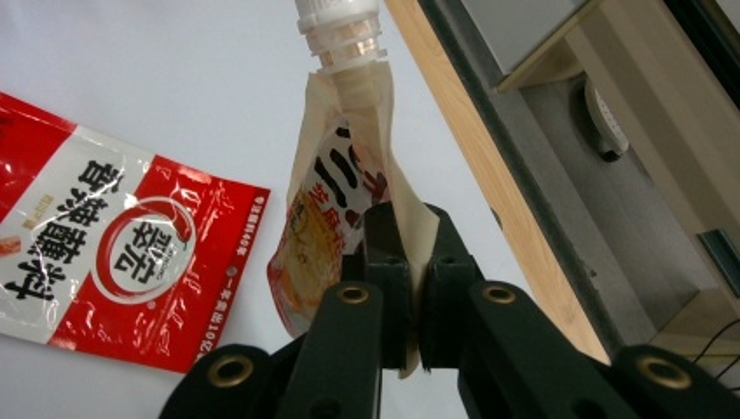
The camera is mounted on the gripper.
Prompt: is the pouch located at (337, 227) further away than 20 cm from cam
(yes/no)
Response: no

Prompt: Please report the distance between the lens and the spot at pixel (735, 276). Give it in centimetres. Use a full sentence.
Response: Measured from the camera, the spot at pixel (735, 276) is 111.8 cm away.

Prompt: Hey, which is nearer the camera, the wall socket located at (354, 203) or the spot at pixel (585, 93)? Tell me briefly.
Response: No wall socket in view, so I can't say.

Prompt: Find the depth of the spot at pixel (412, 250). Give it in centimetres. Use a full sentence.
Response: The scene depth at the spot at pixel (412, 250) is 8.5 cm.

